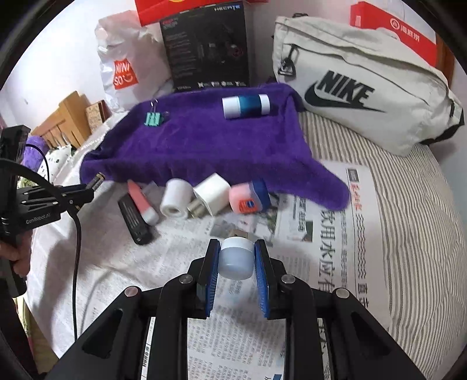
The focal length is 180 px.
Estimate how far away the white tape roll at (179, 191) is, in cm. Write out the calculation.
Actual size ≈ 4.0 cm
Edges: (172, 218), (181, 179)
Apparent size = √((181 − 172)² + (218 − 179)²) = 40 px
Depth = focal length × actual size / apparent size = 180 × 4.0 / 40 = 18.0 cm
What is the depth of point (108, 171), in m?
0.214
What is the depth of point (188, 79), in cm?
38.2
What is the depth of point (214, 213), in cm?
17.5
